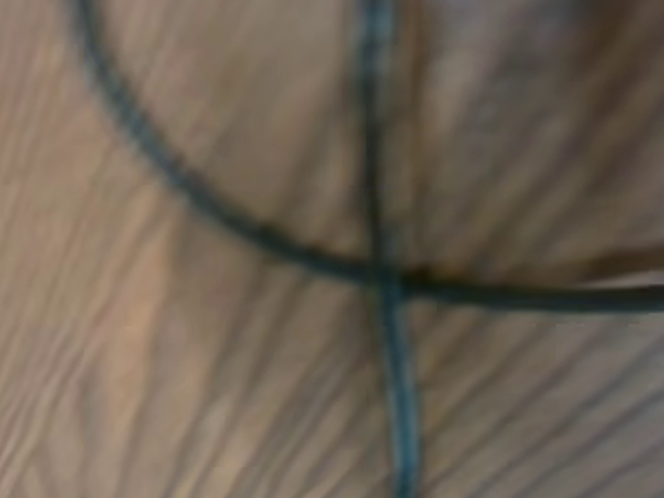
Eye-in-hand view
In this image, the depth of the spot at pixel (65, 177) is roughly 6.5 in.
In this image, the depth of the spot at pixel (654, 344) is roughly 5.0 in.
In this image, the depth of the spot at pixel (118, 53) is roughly 5.7 in.
